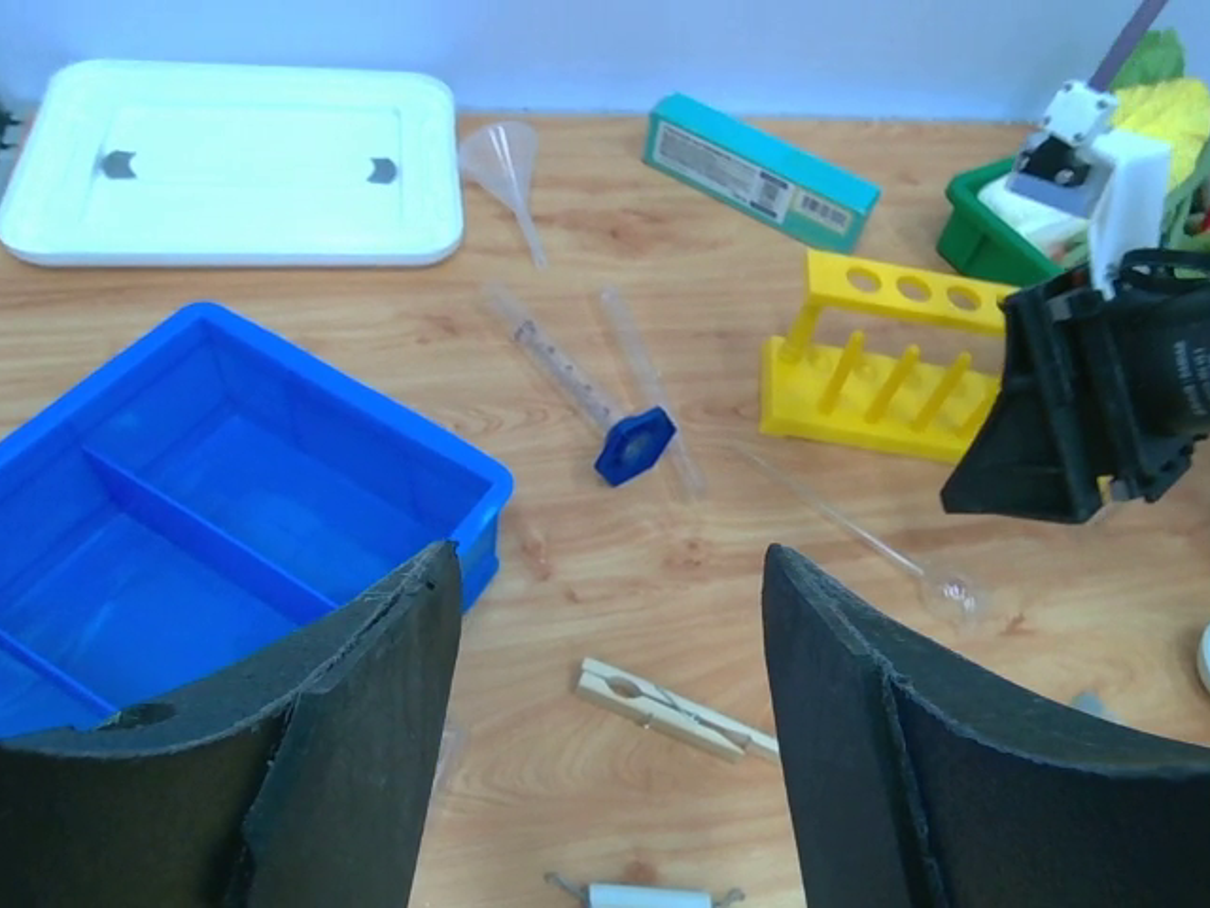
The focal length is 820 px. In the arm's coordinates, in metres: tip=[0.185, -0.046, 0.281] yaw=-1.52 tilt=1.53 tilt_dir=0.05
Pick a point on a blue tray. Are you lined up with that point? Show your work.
Blue tray: pixel (350, 403)
Where the gripper would land, going straight down: (537, 859)
Error right in the picture ~ -0.107 m
Error up in the picture ~ 0.183 m
Picture right, in the arm's axes = (cos(yaw), sin(yaw)) = (cos(-1.52), sin(-1.52)) = (0.051, -0.999)
Picture up, in the arm's axes = (-sin(yaw), cos(yaw)) = (0.999, 0.051)
Move = error right * picture right + error up * picture up = -0.107 * (0.051, -0.999) + 0.183 * (0.999, 0.051) = (0.177, 0.116) m
Target = tip + move = (0.185, -0.046) + (0.177, 0.116) = (0.362, 0.070) m
Length of the move = sqrt(0.177**2 + 0.116**2) = 0.212 m
Lined up (within 0.02 m)? 0.212 >= 0.02, so no
